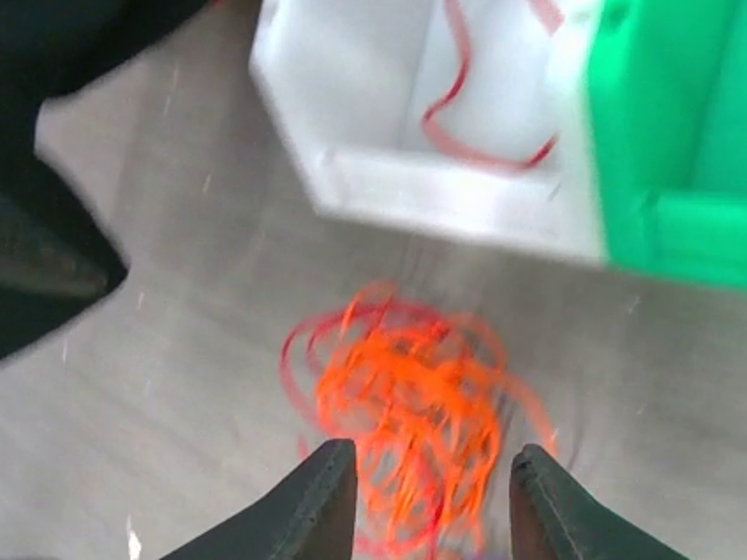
The gripper lines up with the white bin seen at (356, 53) by moving to the left.
The horizontal direction the white bin seen at (356, 53) must move in the image to reach the black garment seen at (14, 14) is left.
